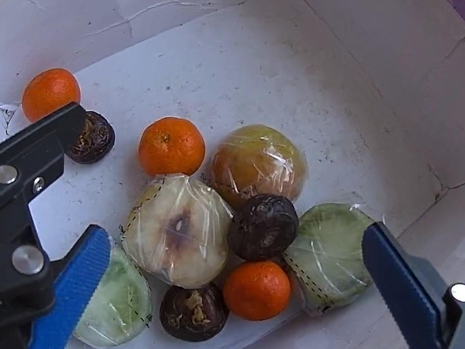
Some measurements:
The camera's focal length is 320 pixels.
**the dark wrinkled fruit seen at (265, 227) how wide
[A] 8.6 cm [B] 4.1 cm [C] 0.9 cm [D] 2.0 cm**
[B] 4.1 cm

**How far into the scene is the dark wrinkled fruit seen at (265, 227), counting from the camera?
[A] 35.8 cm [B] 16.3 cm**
[B] 16.3 cm

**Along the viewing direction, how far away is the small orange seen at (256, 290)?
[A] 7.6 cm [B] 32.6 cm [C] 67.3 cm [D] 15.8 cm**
[D] 15.8 cm

